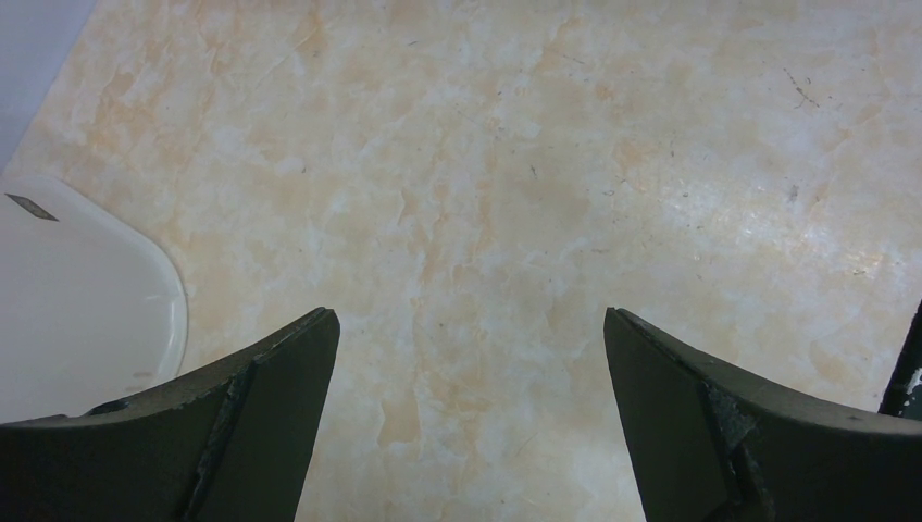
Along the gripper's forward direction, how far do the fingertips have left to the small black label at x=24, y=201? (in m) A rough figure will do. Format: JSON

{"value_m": 0.18}

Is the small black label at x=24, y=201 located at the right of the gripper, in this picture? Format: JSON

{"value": false}

